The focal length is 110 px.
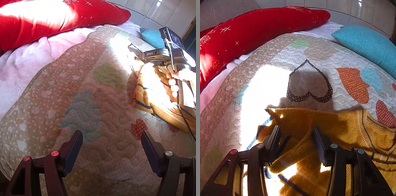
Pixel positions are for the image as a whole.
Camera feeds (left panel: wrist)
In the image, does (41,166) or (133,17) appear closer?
(41,166)

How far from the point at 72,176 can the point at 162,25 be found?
93.41 inches

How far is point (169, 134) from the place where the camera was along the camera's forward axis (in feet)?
0.612

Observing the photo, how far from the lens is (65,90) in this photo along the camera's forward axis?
0.586ft

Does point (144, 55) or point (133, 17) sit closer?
point (144, 55)

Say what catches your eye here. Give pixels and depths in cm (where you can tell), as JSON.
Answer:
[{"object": "red pillow", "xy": [43, 19]}, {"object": "sweater", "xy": [169, 109], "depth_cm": 20.0}, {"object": "pink blanket", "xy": [9, 78]}]

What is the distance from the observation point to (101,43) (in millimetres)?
354

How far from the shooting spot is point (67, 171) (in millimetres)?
64

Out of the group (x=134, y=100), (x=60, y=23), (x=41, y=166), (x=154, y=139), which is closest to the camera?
(x=41, y=166)

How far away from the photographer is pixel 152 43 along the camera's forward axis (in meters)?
0.540

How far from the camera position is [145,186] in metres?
0.112

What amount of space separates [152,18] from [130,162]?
226.6 centimetres

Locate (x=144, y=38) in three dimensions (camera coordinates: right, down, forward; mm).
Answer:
(277, -379, 538)

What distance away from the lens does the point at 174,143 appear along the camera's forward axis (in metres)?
0.172

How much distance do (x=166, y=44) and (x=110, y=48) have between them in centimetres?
19.5

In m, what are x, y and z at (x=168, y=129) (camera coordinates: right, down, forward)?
(0.160, 0.072, 0.194)

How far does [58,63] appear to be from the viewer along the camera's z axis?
22.5 cm

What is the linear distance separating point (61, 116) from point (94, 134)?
53 millimetres
